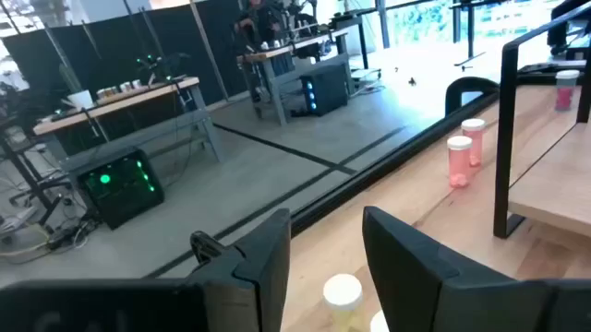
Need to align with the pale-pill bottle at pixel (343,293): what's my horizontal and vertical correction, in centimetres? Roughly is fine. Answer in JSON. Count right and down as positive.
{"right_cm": 2, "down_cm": 9}
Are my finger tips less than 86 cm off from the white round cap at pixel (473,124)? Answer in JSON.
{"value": true}
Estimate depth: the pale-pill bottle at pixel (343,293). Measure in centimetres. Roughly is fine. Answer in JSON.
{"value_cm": 20}
